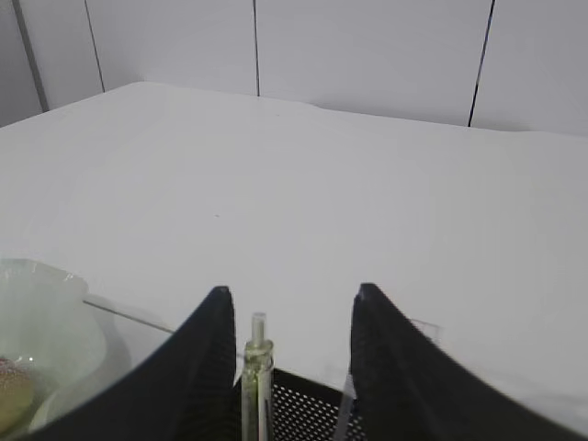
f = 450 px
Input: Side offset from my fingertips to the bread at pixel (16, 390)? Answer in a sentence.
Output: Laterally, the bread at pixel (16, 390) lies away from the gripper tips by 155 mm left.
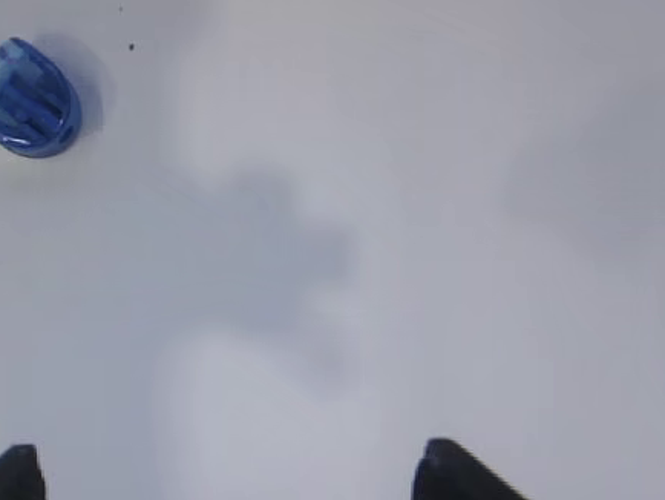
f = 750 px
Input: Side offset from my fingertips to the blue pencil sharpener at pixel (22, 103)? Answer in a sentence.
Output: Laterally, the blue pencil sharpener at pixel (22, 103) lies away from the gripper tips by 71 mm left.
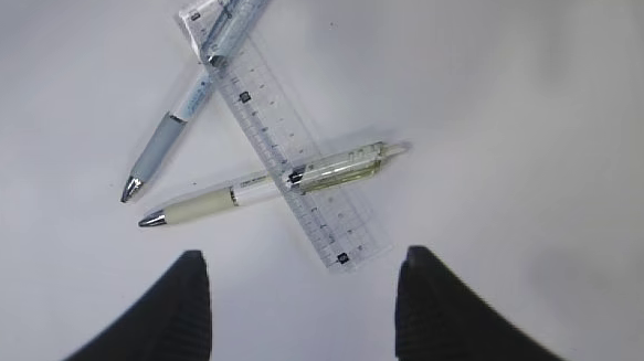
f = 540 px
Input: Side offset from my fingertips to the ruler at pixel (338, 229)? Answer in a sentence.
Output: Laterally, the ruler at pixel (338, 229) lies away from the gripper tips by 24 mm right.
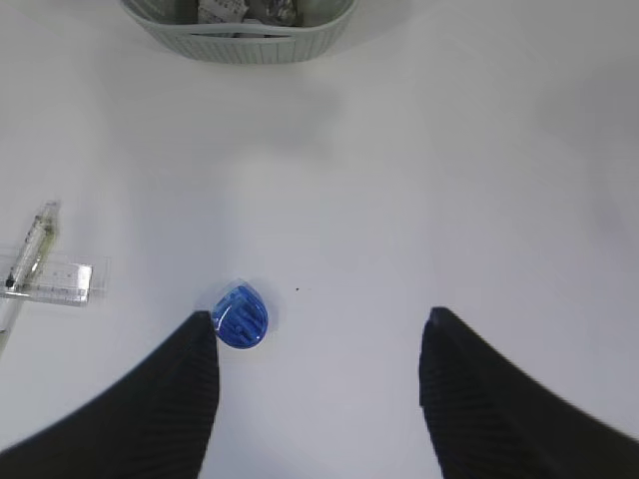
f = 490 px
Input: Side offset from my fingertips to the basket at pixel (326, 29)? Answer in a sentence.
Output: Laterally, the basket at pixel (326, 29) lies away from the gripper tips by 10 mm right.
